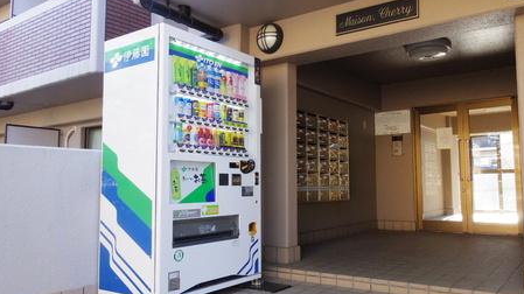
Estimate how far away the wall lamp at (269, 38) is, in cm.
374.2
